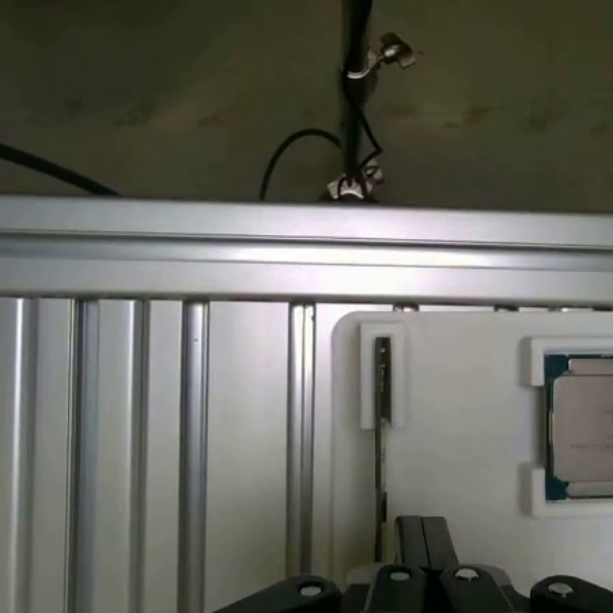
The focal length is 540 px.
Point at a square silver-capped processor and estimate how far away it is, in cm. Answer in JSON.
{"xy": [608, 420], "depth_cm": 19.1}
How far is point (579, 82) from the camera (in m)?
1.13
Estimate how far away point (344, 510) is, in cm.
19.9
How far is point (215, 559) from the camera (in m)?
0.20
